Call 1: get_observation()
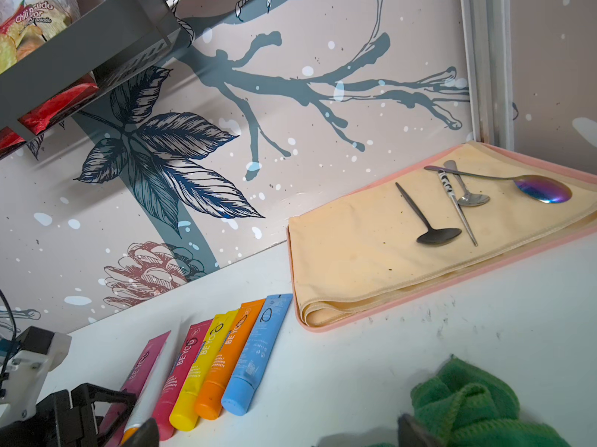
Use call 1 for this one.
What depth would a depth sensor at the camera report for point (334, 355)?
258 mm.
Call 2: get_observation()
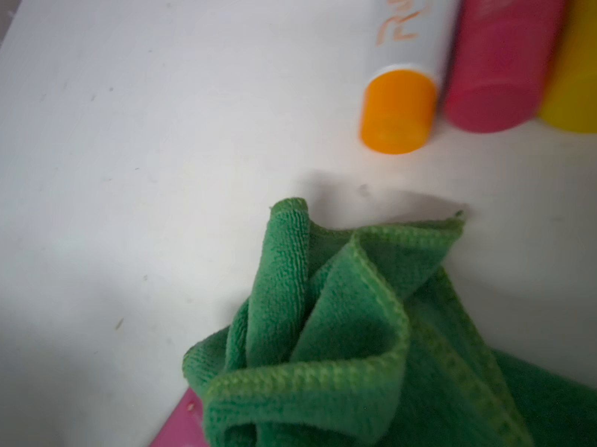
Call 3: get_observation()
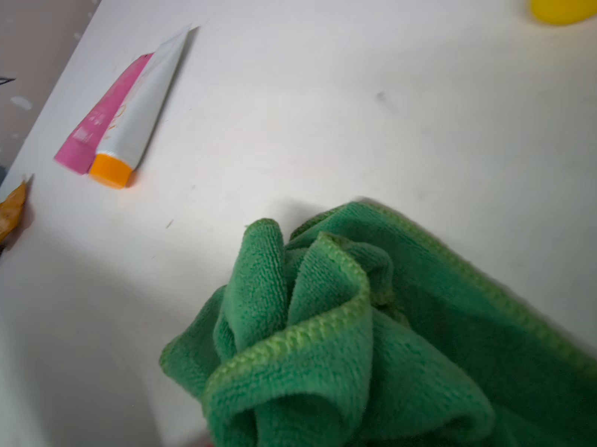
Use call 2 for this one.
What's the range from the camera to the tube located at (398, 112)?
98 mm.
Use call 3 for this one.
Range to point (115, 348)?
150 mm.
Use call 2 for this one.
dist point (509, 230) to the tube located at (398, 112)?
54 mm.
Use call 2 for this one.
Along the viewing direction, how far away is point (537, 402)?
82 mm.
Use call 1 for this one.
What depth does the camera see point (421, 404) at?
202 mm.
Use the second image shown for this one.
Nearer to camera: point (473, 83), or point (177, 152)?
Point (473, 83).
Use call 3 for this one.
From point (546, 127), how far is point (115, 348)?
232 mm.
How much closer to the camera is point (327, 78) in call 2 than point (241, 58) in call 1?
260 mm.
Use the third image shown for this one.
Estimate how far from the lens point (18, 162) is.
353 mm.
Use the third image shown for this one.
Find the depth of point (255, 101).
148 mm.
